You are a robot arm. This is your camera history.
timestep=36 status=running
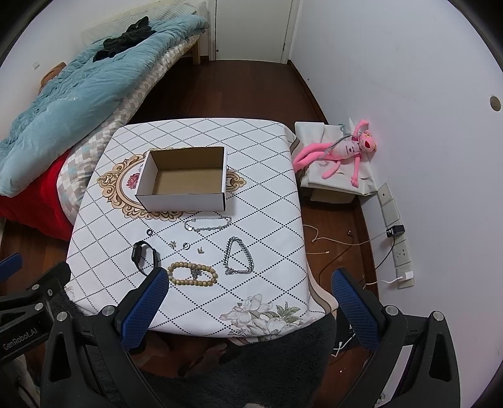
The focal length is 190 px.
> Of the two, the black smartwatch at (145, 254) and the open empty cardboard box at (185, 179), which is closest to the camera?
Closer: the black smartwatch
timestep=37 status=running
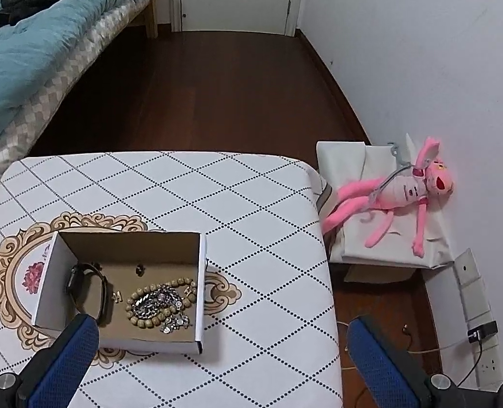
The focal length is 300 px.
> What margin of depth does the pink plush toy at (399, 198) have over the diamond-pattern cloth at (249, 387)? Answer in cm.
It's 47.6 cm farther away.
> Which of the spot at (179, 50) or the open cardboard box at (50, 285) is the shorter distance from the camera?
The open cardboard box at (50, 285) is nearer the lens.
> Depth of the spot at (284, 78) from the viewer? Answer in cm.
That's 160.6 cm.
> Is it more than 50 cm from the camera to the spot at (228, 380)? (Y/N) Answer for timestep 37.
N
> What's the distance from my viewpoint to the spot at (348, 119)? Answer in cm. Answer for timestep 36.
89.9 cm from the camera.
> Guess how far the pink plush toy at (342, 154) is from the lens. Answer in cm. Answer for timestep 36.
79.9 cm.
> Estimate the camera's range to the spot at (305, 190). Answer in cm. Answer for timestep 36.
Somewhere near 86.6 cm.
